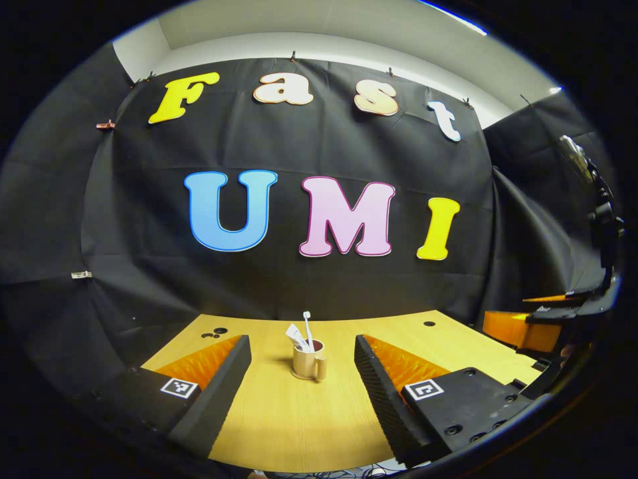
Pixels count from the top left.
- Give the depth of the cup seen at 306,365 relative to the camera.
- Approx. 0.416 m.
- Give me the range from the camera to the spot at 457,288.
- Approx. 0.867 m.
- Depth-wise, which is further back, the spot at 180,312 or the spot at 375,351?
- The spot at 180,312.
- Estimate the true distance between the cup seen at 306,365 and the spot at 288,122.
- Approx. 0.891 m.
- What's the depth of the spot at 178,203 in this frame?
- Approx. 0.629 m.
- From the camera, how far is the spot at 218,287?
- Approx. 0.708 m.
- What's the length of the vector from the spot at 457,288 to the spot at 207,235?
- Approx. 1.128 m.
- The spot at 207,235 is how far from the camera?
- Approx. 0.654 m.
